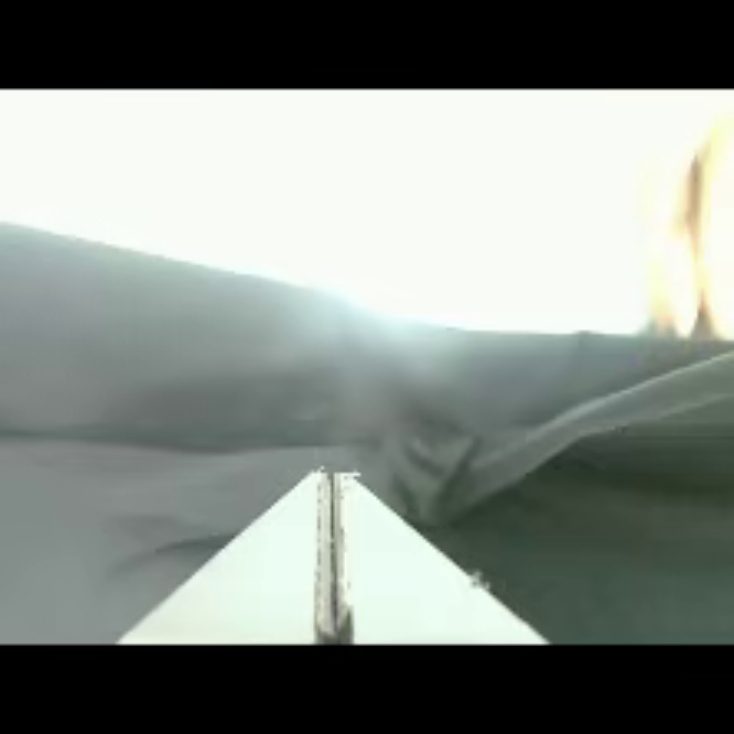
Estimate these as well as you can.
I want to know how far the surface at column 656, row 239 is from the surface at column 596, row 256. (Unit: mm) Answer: Roughly 70 mm in a straight line.
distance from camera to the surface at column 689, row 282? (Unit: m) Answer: Depth: 0.578 m.
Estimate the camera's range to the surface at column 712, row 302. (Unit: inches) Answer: Approximately 23.4 in.
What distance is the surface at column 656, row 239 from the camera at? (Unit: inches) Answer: 21.4 in or so.
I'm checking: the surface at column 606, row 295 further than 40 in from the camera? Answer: no
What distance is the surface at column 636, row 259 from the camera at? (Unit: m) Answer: Roughly 0.530 m from the viewpoint.
